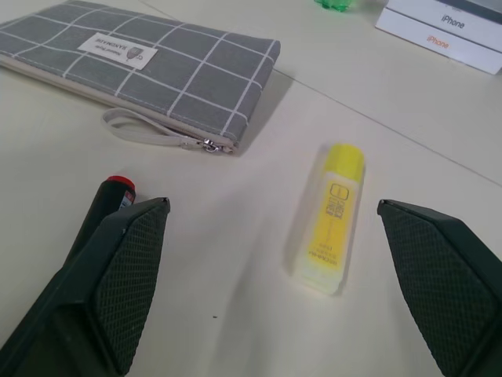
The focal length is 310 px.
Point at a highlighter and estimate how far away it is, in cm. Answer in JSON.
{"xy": [321, 257], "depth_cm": 16.7}
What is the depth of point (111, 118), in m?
0.22
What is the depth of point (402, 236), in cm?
8.8
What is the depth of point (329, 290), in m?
0.16
